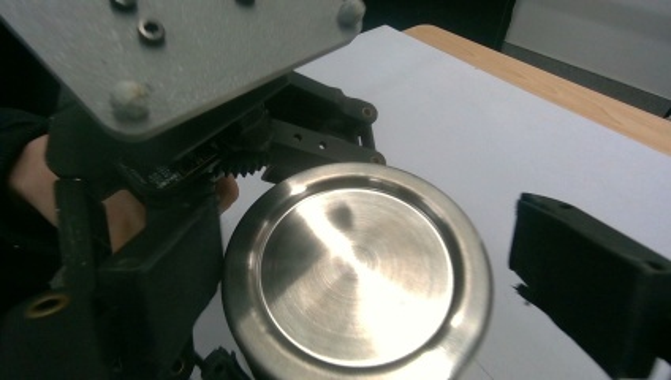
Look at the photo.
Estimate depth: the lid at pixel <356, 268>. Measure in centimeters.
That's 10 cm.

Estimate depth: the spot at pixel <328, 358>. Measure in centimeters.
That's 9 cm.

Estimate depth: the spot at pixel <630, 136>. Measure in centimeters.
That's 39 cm.

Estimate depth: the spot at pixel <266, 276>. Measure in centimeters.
That's 10 cm.

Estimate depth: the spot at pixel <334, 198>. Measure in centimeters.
That's 11 cm.

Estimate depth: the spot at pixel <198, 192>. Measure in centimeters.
That's 10 cm.

